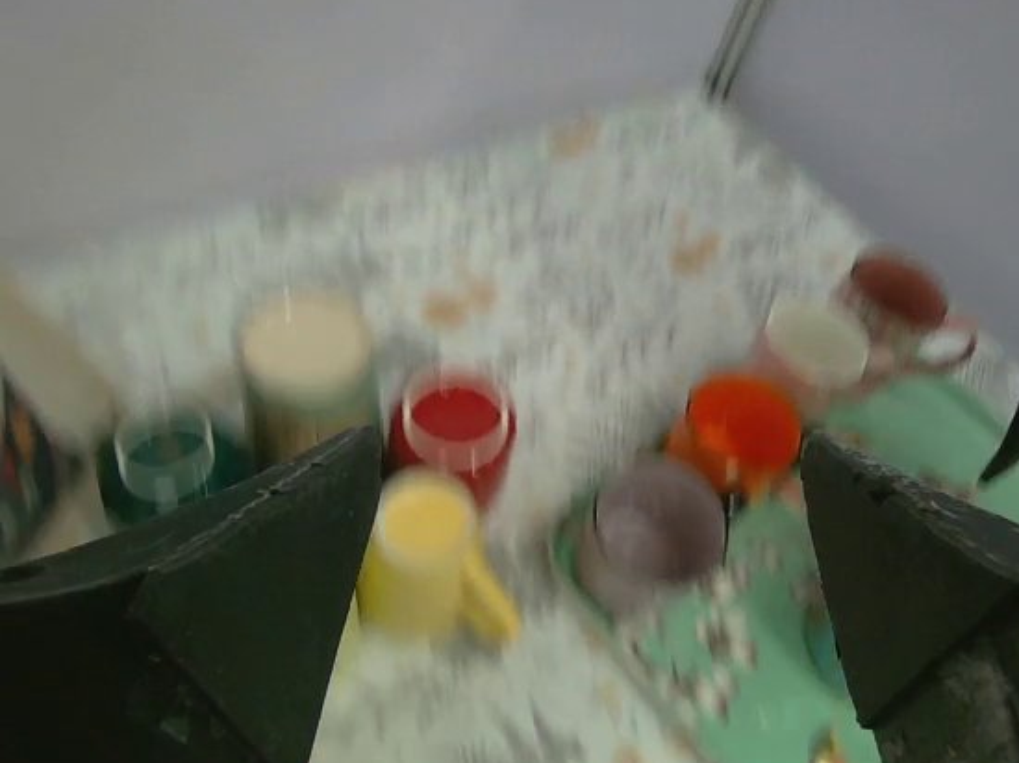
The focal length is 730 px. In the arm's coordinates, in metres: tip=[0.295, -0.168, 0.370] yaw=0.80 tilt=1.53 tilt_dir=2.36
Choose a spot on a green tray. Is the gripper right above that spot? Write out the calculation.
Green tray: at (714, 654)
Spot straight below the gripper: (439, 750)
Gap right in the picture ~ 0.181 m
Gap up in the picture ~ 0.068 m
Picture right, in the arm's axes = (cos(yaw), sin(yaw)) = (cos(0.80), sin(0.80)) = (0.697, 0.717)
Picture up, in the arm's axes = (-sin(yaw), cos(yaw)) = (-0.717, 0.697)
Move = gap right * picture right + gap up * picture up = 0.181 * (0.697, 0.717) + 0.068 * (-0.717, 0.697) = (0.077, 0.177) m
Goal = tip + move = (0.295, -0.168) + (0.077, 0.177) = (0.372, 0.009) m
Length of the move = sqrt(0.077**2 + 0.177**2) = 0.193 m
Lined up (within 0.02 m)? 0.193 >= 0.02, so no
